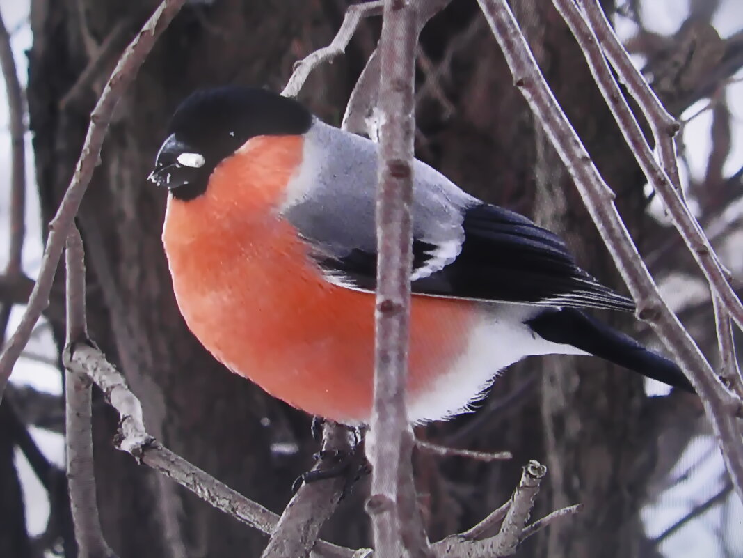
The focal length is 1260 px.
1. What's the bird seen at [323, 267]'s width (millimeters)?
~69 millimetres
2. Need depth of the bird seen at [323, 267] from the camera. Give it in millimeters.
~312 millimetres
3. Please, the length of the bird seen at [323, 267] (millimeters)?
~148 millimetres
